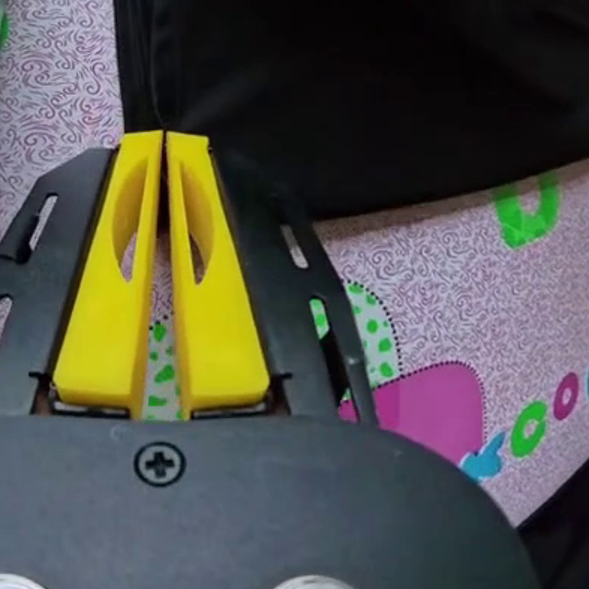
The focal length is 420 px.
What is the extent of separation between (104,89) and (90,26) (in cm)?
3.9

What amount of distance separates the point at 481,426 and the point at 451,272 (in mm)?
111

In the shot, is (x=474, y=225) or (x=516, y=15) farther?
(x=516, y=15)

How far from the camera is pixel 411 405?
0.258 meters

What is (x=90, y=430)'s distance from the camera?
55 millimetres

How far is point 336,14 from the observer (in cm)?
22.8

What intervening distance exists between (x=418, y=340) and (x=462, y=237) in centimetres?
7.4

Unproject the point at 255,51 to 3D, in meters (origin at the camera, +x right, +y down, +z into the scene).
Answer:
(-0.017, -0.131, 0.206)

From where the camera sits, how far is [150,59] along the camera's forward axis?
183mm

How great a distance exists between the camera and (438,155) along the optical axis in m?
0.263

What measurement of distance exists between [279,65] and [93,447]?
0.714 ft

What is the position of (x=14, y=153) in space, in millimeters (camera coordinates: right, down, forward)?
(-128, -58, 158)

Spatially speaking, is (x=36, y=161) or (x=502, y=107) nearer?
(x=36, y=161)

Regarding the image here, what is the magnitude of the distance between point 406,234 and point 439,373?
0.291 feet

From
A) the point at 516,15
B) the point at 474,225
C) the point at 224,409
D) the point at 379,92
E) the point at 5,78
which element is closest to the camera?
the point at 224,409

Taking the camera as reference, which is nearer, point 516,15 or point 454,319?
point 454,319

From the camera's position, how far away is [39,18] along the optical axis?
0.156 meters

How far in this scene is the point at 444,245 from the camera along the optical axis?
0.881ft

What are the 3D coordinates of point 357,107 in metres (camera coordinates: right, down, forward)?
(0.041, -0.106, 0.235)

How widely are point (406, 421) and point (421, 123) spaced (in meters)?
0.181

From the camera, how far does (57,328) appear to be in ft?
0.223

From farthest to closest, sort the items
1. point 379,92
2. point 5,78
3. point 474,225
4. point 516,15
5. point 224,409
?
point 516,15, point 474,225, point 379,92, point 5,78, point 224,409

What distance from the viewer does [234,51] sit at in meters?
0.201
